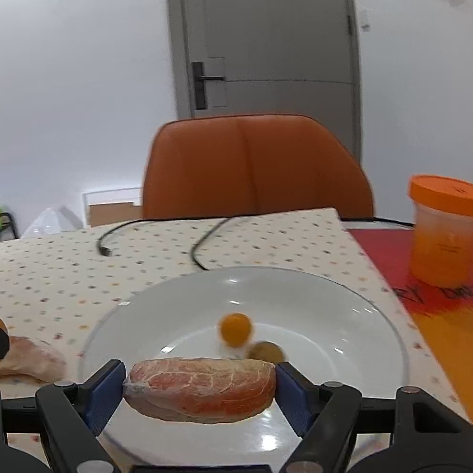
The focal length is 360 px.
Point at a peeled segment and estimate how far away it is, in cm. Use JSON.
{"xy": [170, 389], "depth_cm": 11.4}
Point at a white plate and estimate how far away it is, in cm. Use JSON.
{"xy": [329, 331], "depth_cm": 25.7}
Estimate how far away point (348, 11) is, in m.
1.23
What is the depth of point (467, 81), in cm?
65.3
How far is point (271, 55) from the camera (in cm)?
138.8
